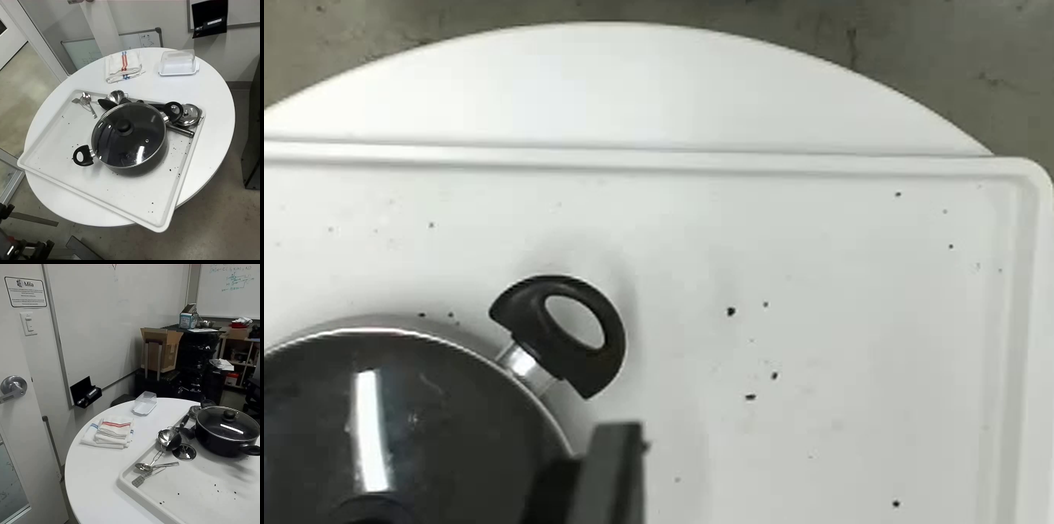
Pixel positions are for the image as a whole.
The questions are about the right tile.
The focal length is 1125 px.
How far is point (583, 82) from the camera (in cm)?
76.8
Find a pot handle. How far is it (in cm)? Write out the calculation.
Pixel: (595, 364)
Edge pixels: (517, 284), (619, 372)
Span in pixels = √((619 - 517)² + (372 - 284)²) = 135 px
Actual span ≈ 8.1 cm
Depth = focal length · actual span / span in pixels = 1125 · 8.1 / 135 = 67.5 cm
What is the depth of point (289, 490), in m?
0.661
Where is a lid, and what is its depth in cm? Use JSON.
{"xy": [291, 474], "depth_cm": 66.0}
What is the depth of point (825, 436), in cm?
82.9
